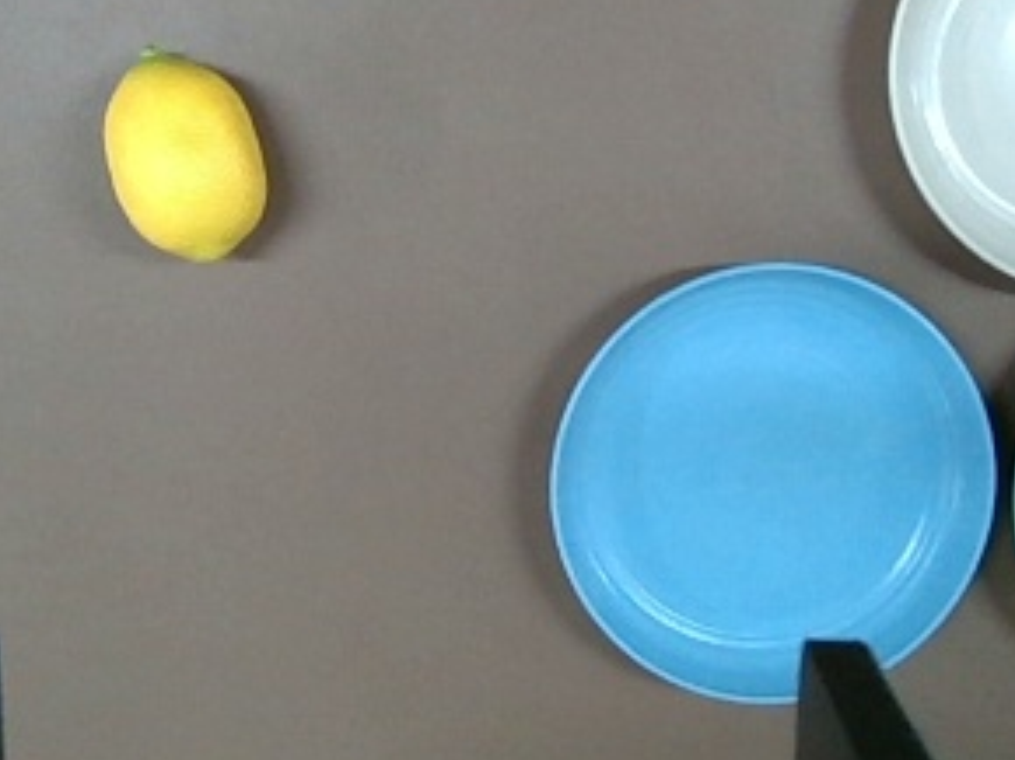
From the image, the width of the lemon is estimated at 6.1 centimeters.
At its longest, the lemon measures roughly 9.1 centimeters.
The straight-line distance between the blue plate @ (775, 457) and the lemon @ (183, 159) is 29.1 centimeters.
